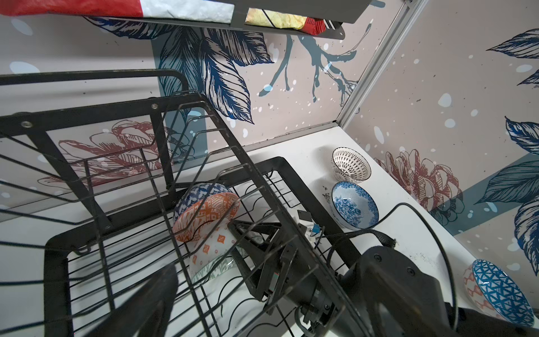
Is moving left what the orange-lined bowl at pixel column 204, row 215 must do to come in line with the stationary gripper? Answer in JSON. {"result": false}
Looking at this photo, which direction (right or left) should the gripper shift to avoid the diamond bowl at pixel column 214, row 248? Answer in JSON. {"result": "right"}
